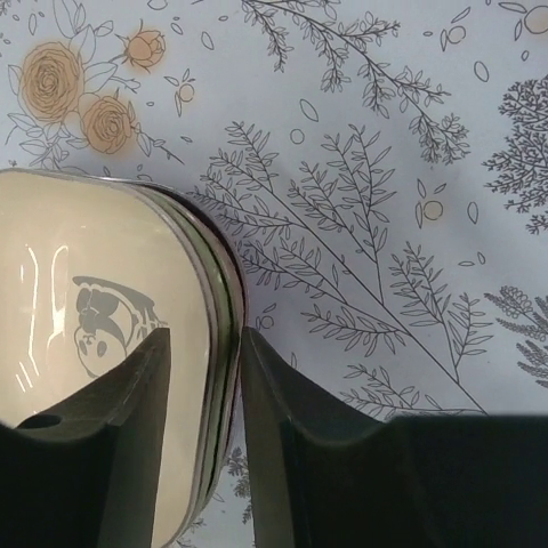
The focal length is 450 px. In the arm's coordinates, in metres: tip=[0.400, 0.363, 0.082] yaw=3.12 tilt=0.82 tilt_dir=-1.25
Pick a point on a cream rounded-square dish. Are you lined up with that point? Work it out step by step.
Cream rounded-square dish: at (70, 267)
Going straight down, the gripper lands at: (212, 332)
Offset right in the image ≈ -0.079 m
Offset up in the image ≈ 0.018 m
Image right, in the arm's axes = (cos(yaw), sin(yaw)) = (cos(3.12), sin(3.12)) = (-1.000, 0.022)
Image up, in the arm's axes = (-sin(yaw), cos(yaw)) = (-0.022, -1.000)
Move = offset right × image right + offset up × image up = -0.079 × (-1.000, 0.022) + 0.018 × (-0.022, -1.000) = (0.079, -0.020) m
New position = tip + move = (0.400, 0.363) + (0.079, -0.020) = (0.479, 0.343) m
Length of the move = √(0.079² + (-0.020)²) = 0.081 m
Lined up (within 0.02 m)? 0.081 ≥ 0.02, so no
